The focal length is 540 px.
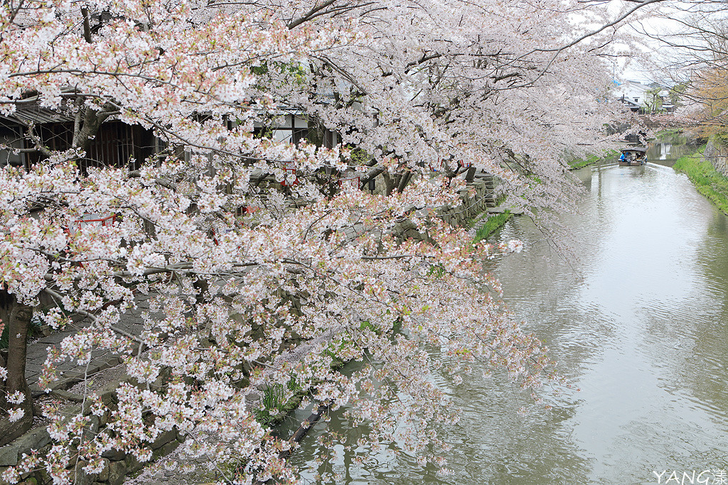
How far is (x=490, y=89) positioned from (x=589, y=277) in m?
5.47

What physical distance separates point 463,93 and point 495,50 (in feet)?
4.02

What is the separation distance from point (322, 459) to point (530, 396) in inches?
119

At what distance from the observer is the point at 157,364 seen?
13.3ft

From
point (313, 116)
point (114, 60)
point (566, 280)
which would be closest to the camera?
point (114, 60)

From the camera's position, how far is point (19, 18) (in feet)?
19.3

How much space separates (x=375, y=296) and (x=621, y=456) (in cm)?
401

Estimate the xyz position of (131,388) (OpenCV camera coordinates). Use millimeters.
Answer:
(-1625, 1021, 3787)

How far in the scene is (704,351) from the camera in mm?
8617

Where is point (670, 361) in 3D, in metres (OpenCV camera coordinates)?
(4.74, 1.83, 8.35)

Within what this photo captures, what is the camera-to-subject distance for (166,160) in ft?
15.3

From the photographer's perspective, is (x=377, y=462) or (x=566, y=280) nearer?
(x=377, y=462)

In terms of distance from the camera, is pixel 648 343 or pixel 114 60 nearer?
pixel 114 60

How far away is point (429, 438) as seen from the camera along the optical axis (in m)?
6.00

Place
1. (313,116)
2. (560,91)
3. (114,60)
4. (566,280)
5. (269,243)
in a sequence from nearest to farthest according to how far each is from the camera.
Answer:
(114,60), (269,243), (313,116), (566,280), (560,91)

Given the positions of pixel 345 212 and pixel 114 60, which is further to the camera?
pixel 345 212

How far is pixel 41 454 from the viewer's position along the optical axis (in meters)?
4.28

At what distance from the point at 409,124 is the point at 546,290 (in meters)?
6.48

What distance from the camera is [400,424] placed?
21.2 feet

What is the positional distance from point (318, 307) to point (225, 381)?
4.33 ft

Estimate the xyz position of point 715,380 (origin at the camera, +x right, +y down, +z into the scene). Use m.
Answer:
(5.03, 1.97, 7.73)

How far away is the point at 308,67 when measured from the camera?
8281mm

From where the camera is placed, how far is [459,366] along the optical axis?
725 centimetres
